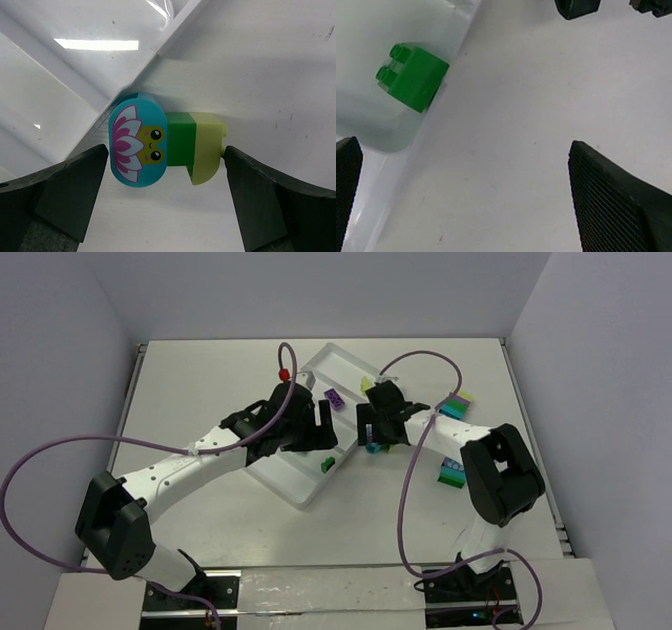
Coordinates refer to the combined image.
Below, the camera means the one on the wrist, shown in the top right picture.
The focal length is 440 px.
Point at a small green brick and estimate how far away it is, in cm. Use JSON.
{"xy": [412, 74], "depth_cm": 24.7}
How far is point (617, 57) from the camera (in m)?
0.354
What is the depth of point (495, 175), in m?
0.329
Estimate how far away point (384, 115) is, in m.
0.284
